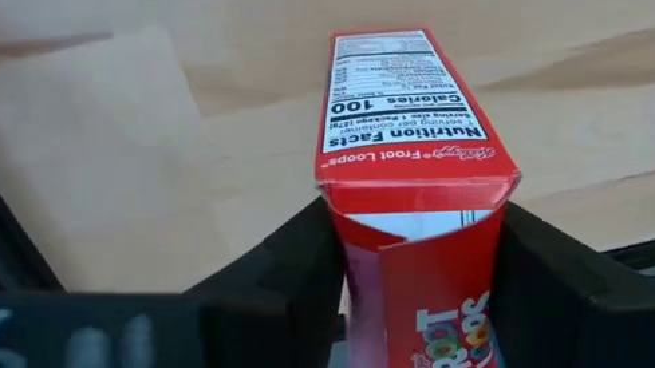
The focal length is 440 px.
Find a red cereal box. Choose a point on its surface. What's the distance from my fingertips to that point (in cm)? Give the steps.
Where the fingertips would meet: pixel (414, 209), depth: about 11.0 cm
Red cereal box: pixel (410, 123), depth: about 10.0 cm
Ahead = object depth - fingertip depth = 10.0 - 11.0 = -1.0 cm
Right of the fingertips: about -0.2 cm
Down from the fingertips: about -2.1 cm
Total distance = sqrt(ahead^2 + right^2 + down^2) = sqrt((-1.0)^2 + (-0.2)^2 + (-2.1)^2) = 2.3 cm
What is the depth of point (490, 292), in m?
0.088
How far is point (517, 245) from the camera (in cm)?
7.7
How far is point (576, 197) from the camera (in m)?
0.244
